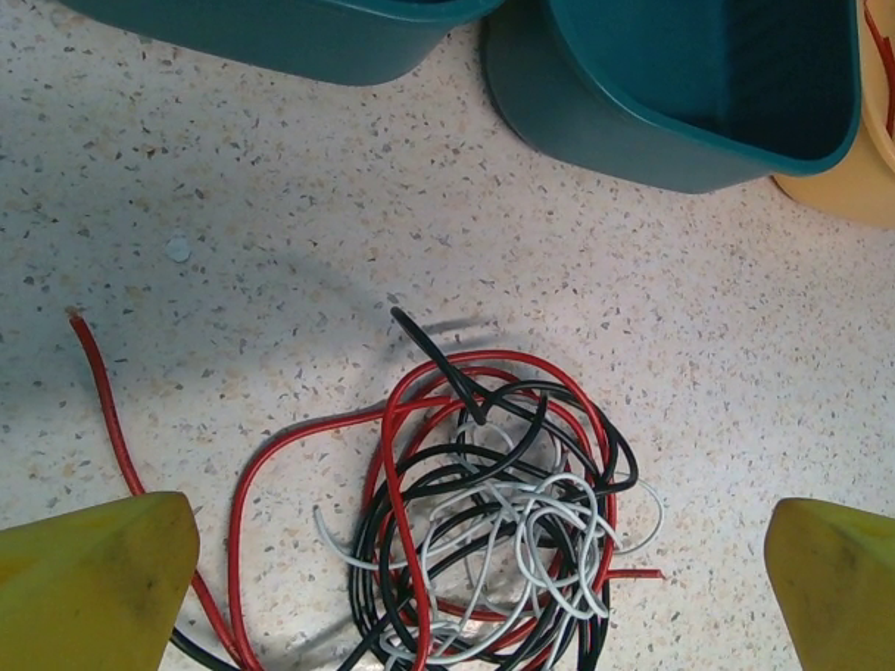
Where is the loose red run at (x=109, y=406) left-right relative to the gripper fingers, and how far? In mm, please. No need to be exact.
107mm left.
How far forward is the loose red run at (x=109, y=406), measured from the fingertips along where the gripper points? In mm, please. No need to be exact.
About 65mm.
